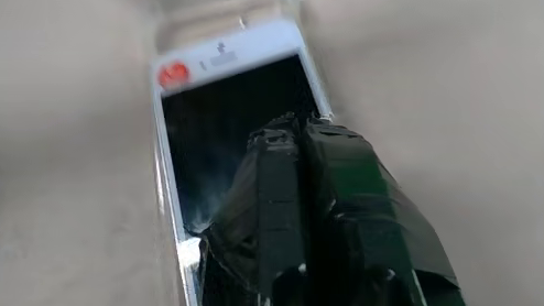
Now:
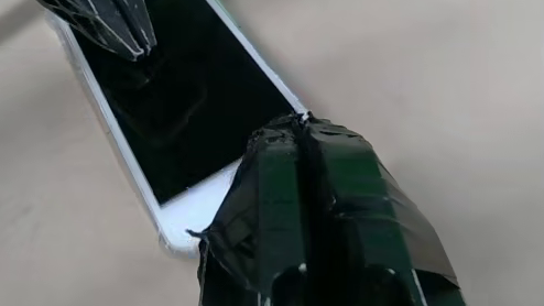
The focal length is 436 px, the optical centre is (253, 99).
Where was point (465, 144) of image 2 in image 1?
out of view
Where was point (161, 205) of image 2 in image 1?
hidden
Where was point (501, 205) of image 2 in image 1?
out of view
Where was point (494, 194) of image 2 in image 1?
out of view
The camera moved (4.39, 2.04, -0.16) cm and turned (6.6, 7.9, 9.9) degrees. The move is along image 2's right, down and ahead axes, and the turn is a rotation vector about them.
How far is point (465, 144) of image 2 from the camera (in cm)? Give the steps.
In image 1: out of view, so can't triangulate
Estimated depth ~ 13.6 cm
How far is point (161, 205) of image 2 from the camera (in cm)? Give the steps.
In image 1: hidden, so can't triangulate
Estimated depth ~ 13.3 cm
